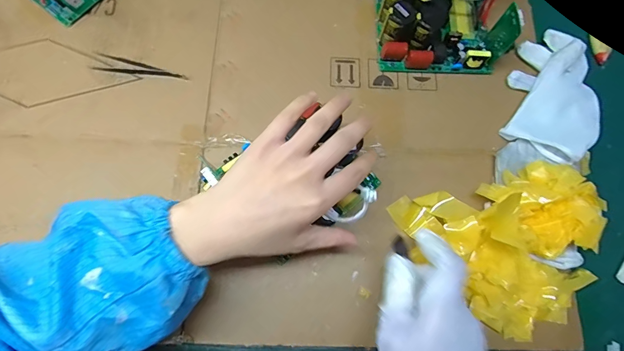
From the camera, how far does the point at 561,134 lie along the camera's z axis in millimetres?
385

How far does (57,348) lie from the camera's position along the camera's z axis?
251 mm

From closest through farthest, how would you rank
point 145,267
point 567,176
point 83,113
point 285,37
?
point 145,267 → point 567,176 → point 83,113 → point 285,37

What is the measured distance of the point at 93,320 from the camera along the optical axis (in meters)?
0.261

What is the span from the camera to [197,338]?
345 millimetres

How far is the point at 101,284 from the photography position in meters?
0.263

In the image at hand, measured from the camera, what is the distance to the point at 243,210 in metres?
0.257

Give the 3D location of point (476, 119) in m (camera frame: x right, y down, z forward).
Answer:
(0.194, -0.067, 0.428)

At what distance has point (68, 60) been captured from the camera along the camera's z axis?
41.9 centimetres

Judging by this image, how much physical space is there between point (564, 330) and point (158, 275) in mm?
383

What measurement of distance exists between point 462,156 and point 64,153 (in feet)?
1.442

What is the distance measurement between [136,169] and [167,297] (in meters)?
0.188

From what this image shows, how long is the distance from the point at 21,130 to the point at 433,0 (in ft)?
1.549

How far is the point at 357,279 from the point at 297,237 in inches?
4.53

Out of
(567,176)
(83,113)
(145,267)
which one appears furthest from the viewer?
(83,113)

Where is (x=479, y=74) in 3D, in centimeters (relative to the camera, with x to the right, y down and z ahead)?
(20.4, -12.3, 44.0)

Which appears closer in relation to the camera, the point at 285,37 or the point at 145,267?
the point at 145,267

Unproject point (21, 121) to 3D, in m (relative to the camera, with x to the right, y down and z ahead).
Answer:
(-0.317, -0.059, 0.396)

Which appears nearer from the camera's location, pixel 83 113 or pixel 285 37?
pixel 83 113

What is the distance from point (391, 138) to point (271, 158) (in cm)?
20.0

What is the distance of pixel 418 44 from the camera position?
0.417 meters

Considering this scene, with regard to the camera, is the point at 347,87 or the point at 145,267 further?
the point at 347,87

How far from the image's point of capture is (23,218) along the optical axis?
36.8 centimetres
